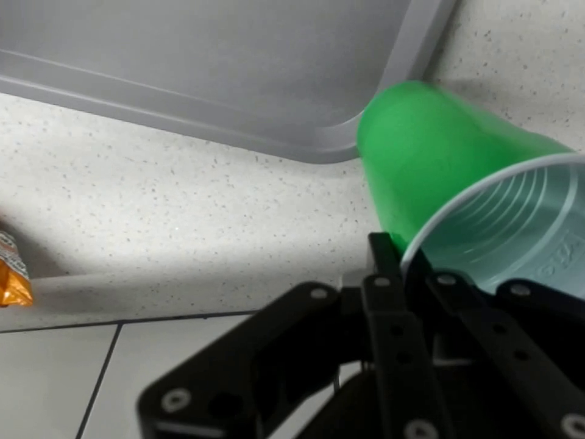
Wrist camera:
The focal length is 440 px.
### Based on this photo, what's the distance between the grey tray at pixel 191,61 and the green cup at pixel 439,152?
18.6cm.

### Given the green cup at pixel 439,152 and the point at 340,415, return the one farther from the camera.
The green cup at pixel 439,152.

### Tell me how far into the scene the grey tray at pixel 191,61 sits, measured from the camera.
27.8cm.

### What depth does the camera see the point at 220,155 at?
32.3cm.

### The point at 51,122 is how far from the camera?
30.8cm.

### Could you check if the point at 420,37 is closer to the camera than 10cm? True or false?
False.

